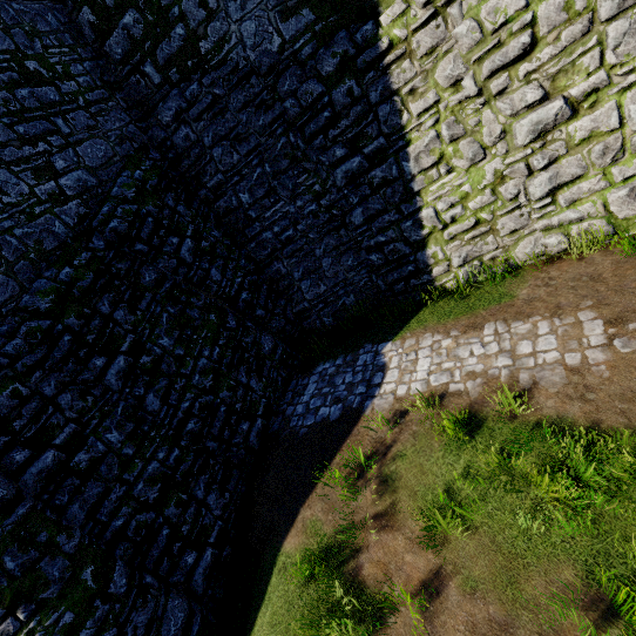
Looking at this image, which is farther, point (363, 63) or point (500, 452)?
point (363, 63)

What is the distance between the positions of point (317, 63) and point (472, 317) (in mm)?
6094

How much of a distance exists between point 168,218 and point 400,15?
6.10 meters

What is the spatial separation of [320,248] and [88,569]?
7.57m

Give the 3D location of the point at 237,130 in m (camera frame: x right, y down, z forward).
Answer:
(-1.89, -4.39, 8.95)

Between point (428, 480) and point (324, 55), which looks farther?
point (324, 55)

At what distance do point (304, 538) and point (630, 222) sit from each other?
8.08 m

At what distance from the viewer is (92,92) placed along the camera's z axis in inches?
339

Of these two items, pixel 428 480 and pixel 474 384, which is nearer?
pixel 428 480

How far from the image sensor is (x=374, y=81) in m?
7.57

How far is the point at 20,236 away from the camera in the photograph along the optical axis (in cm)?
657

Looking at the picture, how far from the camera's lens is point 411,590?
4.73 m

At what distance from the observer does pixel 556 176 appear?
7.19 meters

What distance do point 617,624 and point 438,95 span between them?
8.23 m

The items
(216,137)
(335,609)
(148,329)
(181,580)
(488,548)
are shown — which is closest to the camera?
(488,548)

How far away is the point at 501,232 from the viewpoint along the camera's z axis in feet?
26.2

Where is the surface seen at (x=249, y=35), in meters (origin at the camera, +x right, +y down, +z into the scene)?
(-1.43, -5.87, 7.99)

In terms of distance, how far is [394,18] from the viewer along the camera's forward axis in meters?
7.04

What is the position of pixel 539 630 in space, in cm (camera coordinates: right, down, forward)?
(230, 326, 382)

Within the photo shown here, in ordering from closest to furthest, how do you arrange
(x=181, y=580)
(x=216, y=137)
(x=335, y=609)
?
(x=335, y=609), (x=181, y=580), (x=216, y=137)

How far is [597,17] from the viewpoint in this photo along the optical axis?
20.0 ft

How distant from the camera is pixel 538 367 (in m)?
5.85

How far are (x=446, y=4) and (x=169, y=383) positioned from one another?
855 centimetres
